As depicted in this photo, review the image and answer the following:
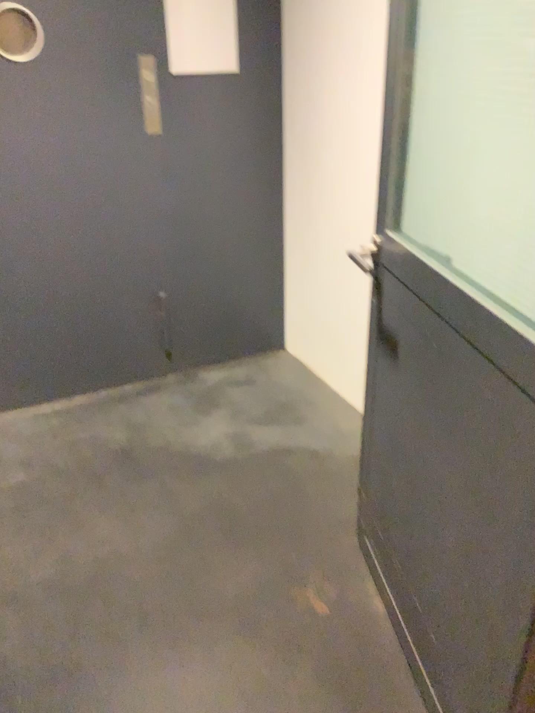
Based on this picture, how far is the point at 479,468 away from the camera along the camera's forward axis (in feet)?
3.45

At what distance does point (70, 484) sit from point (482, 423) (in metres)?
1.71

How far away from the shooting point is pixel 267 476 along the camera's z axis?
229 cm

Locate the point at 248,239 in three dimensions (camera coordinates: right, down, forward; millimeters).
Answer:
(-90, -539, 2949)

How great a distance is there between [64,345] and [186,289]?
63 cm

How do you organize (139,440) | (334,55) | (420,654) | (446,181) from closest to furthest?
(446,181), (420,654), (334,55), (139,440)

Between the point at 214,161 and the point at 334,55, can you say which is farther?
the point at 214,161

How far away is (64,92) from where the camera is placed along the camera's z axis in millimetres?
2357

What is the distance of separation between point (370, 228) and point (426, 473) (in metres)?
1.25

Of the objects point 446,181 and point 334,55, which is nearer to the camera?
point 446,181

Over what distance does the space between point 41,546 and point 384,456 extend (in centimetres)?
118

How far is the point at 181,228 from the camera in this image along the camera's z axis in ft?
9.12

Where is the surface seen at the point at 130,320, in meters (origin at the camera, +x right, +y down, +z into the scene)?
(-0.65, -0.14, 2.86)

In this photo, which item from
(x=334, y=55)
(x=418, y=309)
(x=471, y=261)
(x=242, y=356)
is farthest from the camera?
(x=242, y=356)

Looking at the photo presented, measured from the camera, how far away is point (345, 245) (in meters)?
2.52

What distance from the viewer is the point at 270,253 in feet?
9.94

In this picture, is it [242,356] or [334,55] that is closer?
[334,55]

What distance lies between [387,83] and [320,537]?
138cm

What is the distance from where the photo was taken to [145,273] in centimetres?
279

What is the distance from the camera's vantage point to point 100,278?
2.71m

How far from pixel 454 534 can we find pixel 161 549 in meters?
1.09

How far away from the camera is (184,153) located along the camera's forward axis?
2646 millimetres

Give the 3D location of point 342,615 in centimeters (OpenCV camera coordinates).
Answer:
(22, 76, 170)
